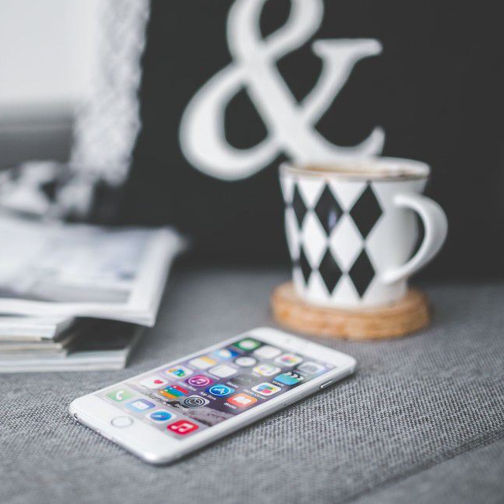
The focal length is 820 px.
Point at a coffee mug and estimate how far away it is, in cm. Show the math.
Location: (358, 228)
Opposite edges: (293, 258), (430, 199)
Size in the image = √((430 - 293)² + (258 - 199)²) = 149 px
Physical size ≈ 8.8 cm
Distance = focal length × physical size / size in the image = 820 × 8.8 / 149 = 48.4 cm
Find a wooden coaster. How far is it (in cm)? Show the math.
Location: (351, 320)
Opposite edges: (273, 313), (428, 320)
Size in the image = √((428 - 273)² + (320 - 313)²) = 155 px
Physical size ≈ 9.1 cm
Distance = focal length × physical size / size in the image = 820 × 9.1 / 155 = 48.1 cm
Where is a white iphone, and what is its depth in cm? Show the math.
Location: (210, 394)
Opposite edges: (80, 421), (351, 357)
Size in the image = √((351 - 80)² + (421 - 357)²) = 278 px
Physical size ≈ 13.8 cm
Distance = focal length × physical size / size in the image = 820 × 13.8 / 278 = 40.7 cm
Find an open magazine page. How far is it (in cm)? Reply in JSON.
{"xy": [24, 271], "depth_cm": 52.7}
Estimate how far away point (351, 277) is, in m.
0.485
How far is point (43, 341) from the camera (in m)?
0.453
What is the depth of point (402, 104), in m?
0.560
